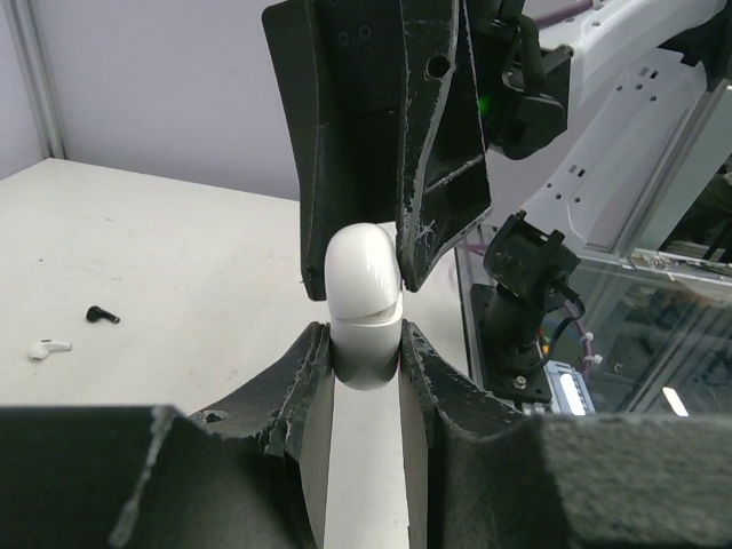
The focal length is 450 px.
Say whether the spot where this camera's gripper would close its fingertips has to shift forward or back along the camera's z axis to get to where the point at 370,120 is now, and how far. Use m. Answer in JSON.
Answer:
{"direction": "forward", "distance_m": 0.043}

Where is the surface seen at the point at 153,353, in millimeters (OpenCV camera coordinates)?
(-208, 74, 437)

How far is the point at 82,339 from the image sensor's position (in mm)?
440

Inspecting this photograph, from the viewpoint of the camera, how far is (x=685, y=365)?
552 mm

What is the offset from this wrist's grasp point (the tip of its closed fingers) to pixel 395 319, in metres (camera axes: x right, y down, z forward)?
(0.008, -0.007, -0.026)

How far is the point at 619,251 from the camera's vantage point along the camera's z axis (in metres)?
0.78

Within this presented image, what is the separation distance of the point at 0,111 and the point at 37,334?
463 mm

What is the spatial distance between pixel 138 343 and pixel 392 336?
1.314 ft

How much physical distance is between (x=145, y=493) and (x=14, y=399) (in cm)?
44.9

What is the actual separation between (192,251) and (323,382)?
21.24 inches

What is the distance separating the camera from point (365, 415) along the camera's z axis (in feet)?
1.36

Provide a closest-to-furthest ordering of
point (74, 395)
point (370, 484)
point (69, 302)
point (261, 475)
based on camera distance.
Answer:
point (261, 475) → point (370, 484) → point (74, 395) → point (69, 302)

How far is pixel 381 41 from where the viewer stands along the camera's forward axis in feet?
0.59

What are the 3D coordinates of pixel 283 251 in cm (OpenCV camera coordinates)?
(-11.7, -3.9, 62.8)

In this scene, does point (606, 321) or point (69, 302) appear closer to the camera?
point (69, 302)

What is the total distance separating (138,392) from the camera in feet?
1.30

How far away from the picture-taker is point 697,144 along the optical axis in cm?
67.5

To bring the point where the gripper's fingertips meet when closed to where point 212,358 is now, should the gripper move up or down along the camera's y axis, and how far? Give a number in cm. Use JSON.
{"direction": "down", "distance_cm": 6.1}

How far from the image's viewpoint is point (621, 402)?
0.48 metres

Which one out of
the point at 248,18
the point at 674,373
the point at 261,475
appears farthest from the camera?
the point at 248,18

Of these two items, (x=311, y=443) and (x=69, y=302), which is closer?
(x=311, y=443)

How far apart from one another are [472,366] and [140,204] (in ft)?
1.77

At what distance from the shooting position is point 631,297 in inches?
26.48

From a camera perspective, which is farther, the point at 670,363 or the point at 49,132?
the point at 49,132

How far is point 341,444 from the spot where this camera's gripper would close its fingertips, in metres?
0.27

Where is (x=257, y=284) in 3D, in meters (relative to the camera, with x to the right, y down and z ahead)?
(-0.134, 0.007, 0.555)

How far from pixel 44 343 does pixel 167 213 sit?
293mm
